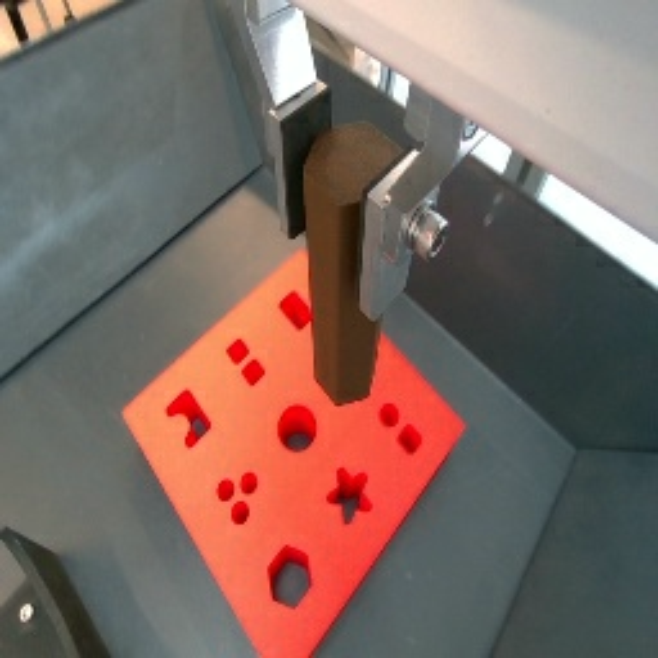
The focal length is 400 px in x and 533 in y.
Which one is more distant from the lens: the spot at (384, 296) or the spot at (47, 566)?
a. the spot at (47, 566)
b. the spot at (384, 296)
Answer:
a. the spot at (47, 566)
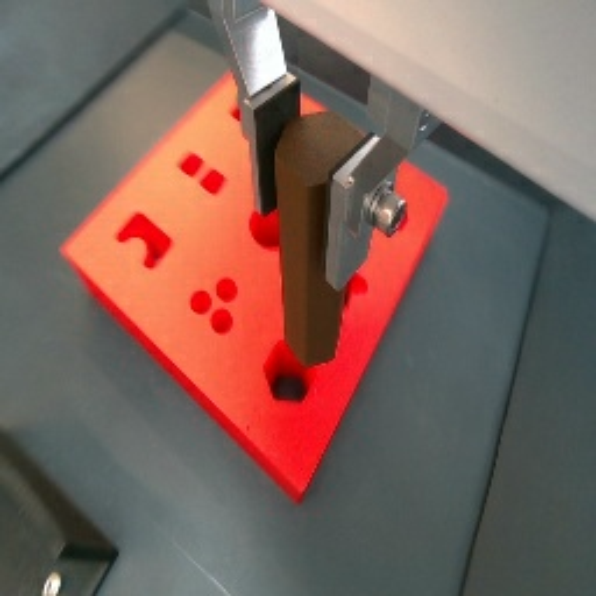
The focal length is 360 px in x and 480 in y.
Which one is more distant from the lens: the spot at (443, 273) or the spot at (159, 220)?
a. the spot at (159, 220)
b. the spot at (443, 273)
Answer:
b. the spot at (443, 273)
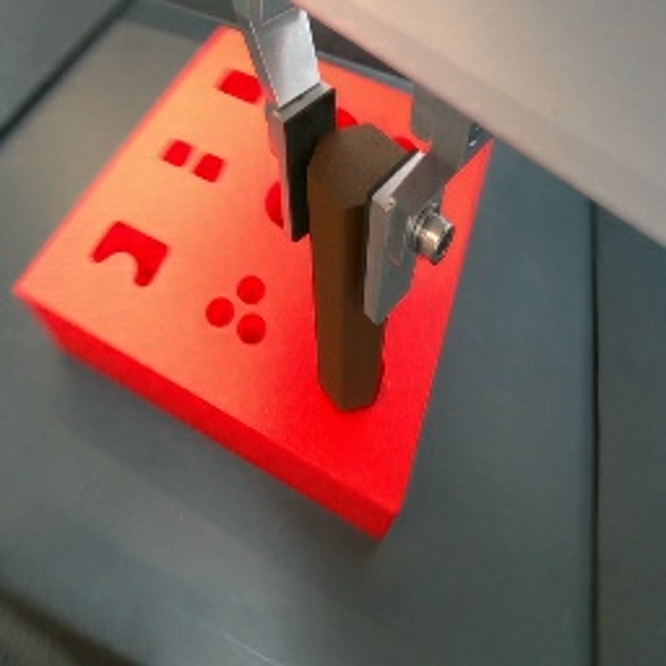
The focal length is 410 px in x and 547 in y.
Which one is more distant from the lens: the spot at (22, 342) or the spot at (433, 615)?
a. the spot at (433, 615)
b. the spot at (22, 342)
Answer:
b. the spot at (22, 342)
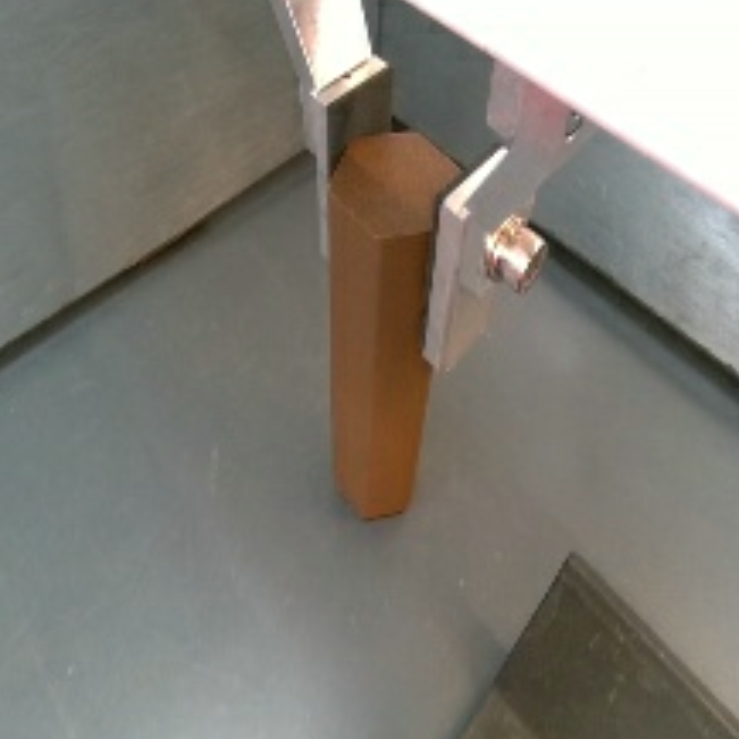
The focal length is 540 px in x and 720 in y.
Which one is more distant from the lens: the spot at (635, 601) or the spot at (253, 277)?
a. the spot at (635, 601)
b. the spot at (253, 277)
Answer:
b. the spot at (253, 277)
